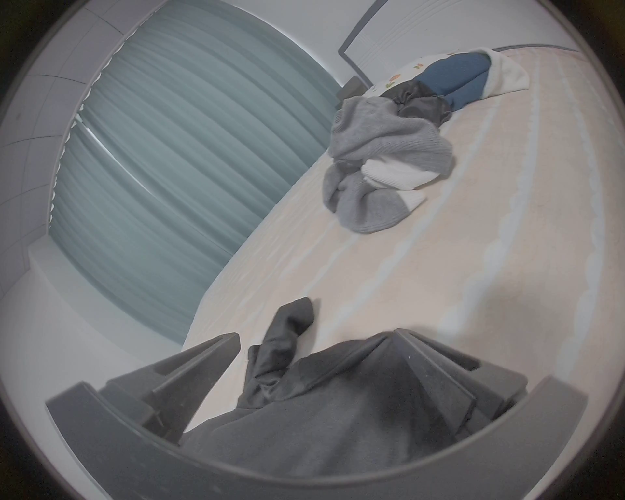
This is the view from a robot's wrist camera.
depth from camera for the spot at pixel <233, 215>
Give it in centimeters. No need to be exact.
129 cm
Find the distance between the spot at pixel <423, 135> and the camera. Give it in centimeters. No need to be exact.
14 cm
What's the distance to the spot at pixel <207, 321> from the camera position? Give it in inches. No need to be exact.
22 in
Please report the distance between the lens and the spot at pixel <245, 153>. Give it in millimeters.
1120 mm
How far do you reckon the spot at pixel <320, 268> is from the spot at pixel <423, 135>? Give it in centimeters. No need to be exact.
21 cm
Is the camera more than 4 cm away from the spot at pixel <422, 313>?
Yep
